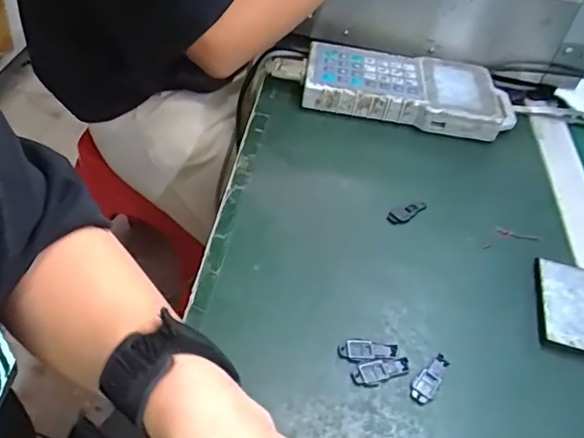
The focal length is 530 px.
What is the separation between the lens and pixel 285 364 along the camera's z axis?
0.352m

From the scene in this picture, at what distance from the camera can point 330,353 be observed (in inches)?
14.05

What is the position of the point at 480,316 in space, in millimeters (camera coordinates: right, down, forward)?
(139, 72, 388)

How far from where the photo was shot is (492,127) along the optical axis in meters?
0.532

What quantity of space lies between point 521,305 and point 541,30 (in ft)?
1.051

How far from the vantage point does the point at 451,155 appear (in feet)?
1.733

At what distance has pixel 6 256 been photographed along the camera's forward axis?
10.14 inches

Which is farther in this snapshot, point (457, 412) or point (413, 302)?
point (413, 302)

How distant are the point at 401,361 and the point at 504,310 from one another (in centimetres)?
9.8

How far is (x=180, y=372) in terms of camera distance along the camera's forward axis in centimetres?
23.3

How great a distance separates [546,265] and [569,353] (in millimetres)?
77

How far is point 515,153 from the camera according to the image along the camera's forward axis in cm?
53.7

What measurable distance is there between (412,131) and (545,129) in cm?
16.1

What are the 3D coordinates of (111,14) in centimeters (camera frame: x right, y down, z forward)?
(-18.2, -20.7, 53.5)

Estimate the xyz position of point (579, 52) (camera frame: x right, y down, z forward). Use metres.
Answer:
(0.312, -0.181, 0.574)

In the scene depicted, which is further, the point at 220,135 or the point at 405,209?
the point at 220,135

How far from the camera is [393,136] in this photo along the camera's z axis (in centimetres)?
54.2

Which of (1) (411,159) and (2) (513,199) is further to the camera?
(1) (411,159)

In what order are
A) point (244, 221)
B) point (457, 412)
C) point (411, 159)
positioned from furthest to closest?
1. point (411, 159)
2. point (244, 221)
3. point (457, 412)

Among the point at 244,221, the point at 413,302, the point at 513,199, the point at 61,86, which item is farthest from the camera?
the point at 61,86

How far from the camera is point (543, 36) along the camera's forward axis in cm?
56.3

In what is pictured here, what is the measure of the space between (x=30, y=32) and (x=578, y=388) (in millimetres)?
715

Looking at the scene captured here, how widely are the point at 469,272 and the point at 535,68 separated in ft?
1.014
